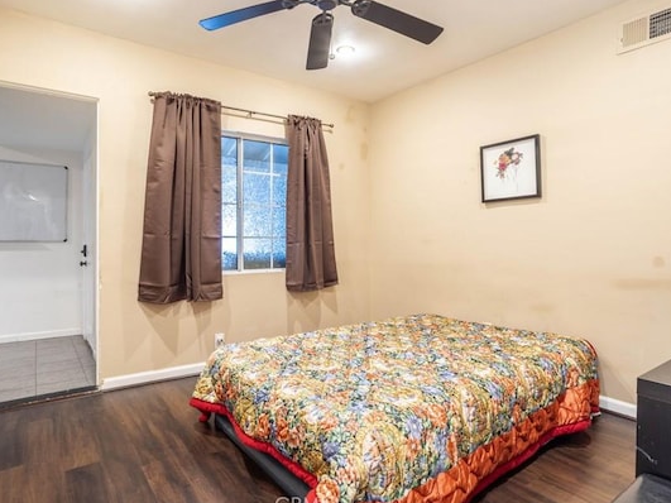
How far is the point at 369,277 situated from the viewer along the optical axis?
445 centimetres

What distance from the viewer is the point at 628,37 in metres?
2.58

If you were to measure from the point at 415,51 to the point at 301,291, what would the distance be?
2.31m

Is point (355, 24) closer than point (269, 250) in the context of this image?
Yes

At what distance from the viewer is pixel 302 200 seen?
373 centimetres

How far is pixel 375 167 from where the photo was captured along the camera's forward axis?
4.35 metres

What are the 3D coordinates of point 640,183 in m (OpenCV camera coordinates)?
(1.88, -0.42, 2.55)

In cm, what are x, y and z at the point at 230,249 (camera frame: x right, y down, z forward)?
(-96, -2, 357)

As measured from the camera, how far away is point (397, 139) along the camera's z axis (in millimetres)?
4101

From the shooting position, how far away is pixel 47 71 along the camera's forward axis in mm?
2616

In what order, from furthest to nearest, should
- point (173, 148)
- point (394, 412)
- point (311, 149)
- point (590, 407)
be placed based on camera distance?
point (311, 149)
point (173, 148)
point (590, 407)
point (394, 412)

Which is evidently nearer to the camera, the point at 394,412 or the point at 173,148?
the point at 394,412

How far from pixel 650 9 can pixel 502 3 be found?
2.81 feet

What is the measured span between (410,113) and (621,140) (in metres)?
1.85

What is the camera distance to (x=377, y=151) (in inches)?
170

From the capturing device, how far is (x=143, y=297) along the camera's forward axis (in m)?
2.99

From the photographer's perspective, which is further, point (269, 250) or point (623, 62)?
point (269, 250)

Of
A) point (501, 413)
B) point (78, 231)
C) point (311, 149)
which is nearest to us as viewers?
point (501, 413)

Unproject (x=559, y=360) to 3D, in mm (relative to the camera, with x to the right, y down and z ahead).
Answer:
(1277, 626, 2356)

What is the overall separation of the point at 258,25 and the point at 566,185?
2.45 meters

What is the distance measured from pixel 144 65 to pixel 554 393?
11.7 ft

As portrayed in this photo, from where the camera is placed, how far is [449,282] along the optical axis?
364 cm

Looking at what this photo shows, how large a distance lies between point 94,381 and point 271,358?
5.92 feet
